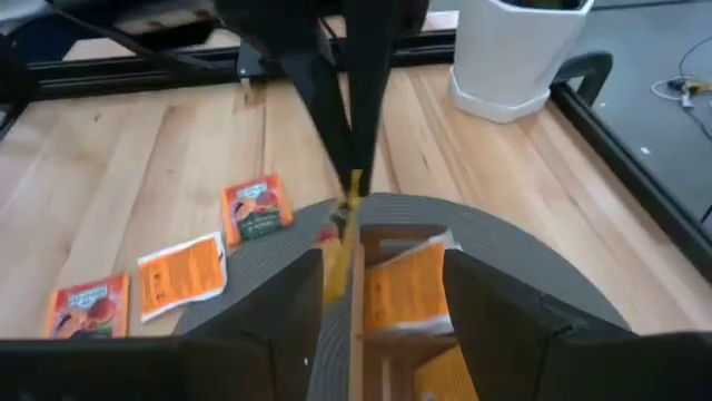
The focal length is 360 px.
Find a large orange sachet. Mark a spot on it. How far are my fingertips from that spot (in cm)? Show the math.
Where the fingertips would meet: pixel (388, 264), depth ≈ 10.9 cm
Large orange sachet: pixel (256, 204), depth ≈ 37.1 cm
Forward = object depth − fingertip depth = 37.1 − 10.9 = 26.2 cm
Right of the fingertips ≈ -11.0 cm
Down from the fingertips ≈ -1.7 cm
Distance = √(forward² + right² + down²) = √(26.2² + (-11.0)² + (-1.7)²) = 28.5 cm
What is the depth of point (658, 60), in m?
2.17
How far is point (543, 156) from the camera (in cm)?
41.5
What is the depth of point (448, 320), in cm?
22.5
